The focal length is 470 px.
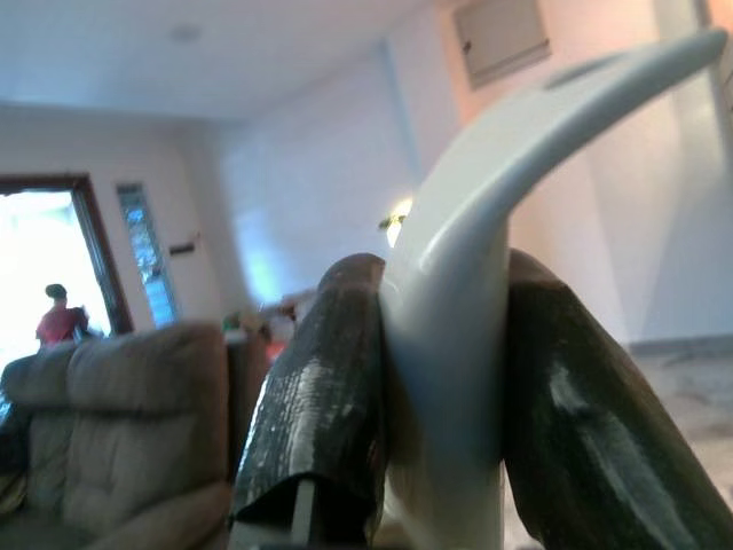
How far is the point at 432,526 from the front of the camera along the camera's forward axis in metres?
0.079

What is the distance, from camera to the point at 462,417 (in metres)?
0.068

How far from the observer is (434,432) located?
7.0 centimetres

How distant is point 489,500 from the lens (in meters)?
0.076

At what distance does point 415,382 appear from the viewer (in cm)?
6.8

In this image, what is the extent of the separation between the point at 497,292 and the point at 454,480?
3.2 centimetres

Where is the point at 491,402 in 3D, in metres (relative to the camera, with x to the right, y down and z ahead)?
(0.018, 0.020, 0.068)

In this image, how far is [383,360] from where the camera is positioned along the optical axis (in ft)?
0.226

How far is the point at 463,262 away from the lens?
0.061 m

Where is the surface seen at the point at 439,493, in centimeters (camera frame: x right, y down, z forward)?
(1.2, 3.6, 7.5)

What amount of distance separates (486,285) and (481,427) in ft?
0.074

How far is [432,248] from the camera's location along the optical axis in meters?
0.063
